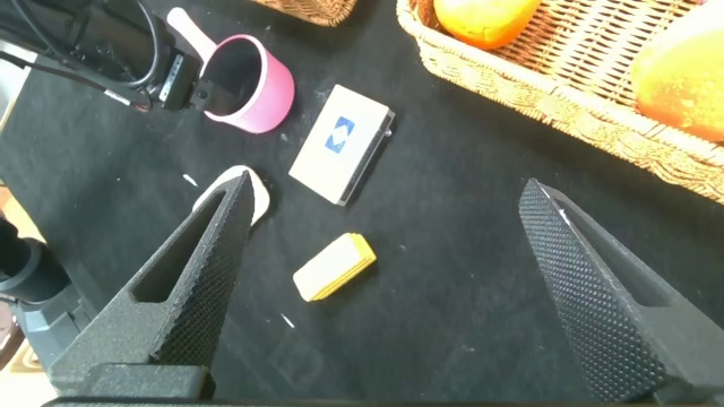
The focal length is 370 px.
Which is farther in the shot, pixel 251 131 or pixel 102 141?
pixel 102 141

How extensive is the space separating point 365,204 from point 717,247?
0.811 ft

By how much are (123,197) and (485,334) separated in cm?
47.0

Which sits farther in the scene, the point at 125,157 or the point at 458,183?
the point at 125,157

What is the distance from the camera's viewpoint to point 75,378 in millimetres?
65

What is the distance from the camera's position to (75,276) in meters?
0.507

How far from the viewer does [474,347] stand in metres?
0.281

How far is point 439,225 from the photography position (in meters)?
0.307

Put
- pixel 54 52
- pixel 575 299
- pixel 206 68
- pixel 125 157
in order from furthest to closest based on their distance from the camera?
pixel 125 157, pixel 206 68, pixel 54 52, pixel 575 299

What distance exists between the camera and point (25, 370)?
3.432ft

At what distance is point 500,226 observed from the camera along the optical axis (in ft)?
0.940

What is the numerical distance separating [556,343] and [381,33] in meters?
0.307

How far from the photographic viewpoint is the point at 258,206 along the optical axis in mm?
382

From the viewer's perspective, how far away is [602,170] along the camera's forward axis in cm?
26.3

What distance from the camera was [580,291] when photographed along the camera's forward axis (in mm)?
86

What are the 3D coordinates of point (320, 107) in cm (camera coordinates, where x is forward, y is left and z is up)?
(37.3, 3.9, 10.1)

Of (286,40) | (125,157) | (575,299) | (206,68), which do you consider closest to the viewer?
(575,299)

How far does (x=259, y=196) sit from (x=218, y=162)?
79 millimetres

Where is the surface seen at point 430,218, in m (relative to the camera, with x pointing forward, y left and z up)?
(0.311, -0.060, -0.010)

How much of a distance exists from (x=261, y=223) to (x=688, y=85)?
351mm

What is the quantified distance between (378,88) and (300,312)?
0.741 feet

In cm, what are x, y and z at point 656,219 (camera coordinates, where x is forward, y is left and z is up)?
(24.5, -20.0, -0.8)

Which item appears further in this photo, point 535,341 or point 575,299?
point 535,341
